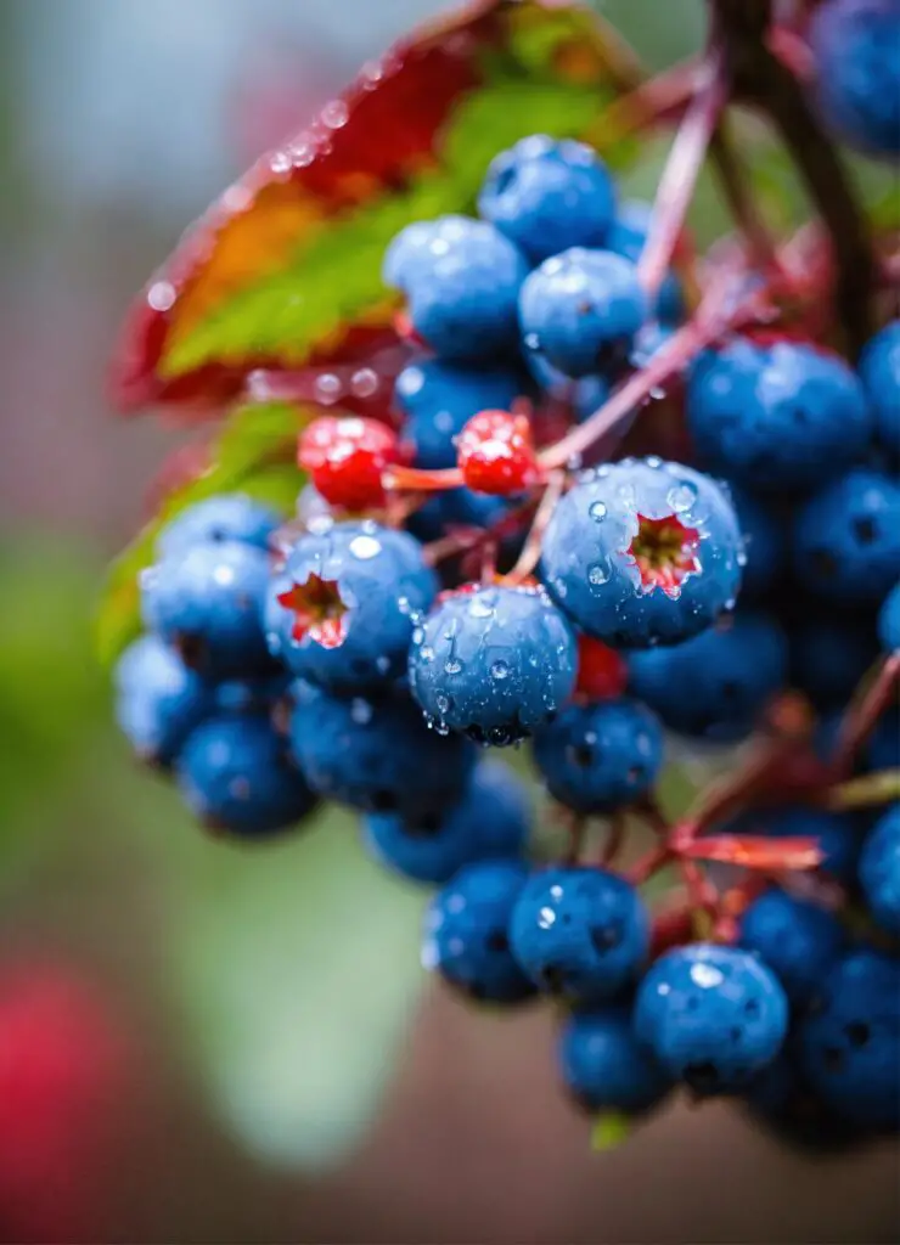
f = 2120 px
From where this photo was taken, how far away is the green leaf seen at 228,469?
17.2 centimeters
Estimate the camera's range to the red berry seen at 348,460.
14.5 centimeters
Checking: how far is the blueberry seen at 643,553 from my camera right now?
13.6 centimeters
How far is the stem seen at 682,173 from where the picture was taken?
16.3 centimeters
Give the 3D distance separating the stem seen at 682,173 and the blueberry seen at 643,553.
4.1 centimeters
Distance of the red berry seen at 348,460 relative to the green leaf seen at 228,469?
2.9 centimeters
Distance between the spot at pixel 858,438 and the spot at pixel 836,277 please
2.1 centimeters
